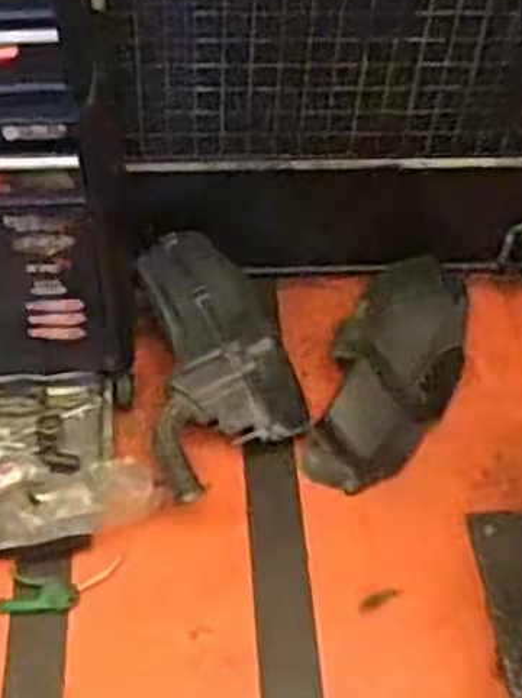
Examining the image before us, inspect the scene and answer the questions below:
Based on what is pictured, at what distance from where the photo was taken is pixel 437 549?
5.389ft

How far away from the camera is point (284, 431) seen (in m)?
1.701

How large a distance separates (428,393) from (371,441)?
16.1 cm

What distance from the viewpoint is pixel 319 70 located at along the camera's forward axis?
1.682 metres

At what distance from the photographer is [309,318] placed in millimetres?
1877

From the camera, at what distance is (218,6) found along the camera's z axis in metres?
1.588

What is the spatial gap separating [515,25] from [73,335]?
3.219 feet

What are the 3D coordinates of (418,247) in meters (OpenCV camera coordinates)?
(0.327, -0.212, 1.923)

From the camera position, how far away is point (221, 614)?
4.936 ft

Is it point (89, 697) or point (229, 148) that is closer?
point (89, 697)

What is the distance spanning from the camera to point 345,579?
62.39 inches

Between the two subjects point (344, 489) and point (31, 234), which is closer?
point (31, 234)

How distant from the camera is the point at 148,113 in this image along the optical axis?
1673 millimetres

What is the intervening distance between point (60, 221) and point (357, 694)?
2.957ft

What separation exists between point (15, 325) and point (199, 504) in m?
0.494

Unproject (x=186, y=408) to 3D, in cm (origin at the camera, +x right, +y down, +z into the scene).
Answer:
(-13.4, 10.6, 163.5)

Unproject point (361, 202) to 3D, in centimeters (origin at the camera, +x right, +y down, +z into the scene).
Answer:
(20.5, -29.9, 188.2)

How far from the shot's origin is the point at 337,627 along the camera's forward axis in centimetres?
152.8

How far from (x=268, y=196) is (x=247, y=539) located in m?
0.671

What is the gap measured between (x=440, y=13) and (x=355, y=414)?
0.733 meters
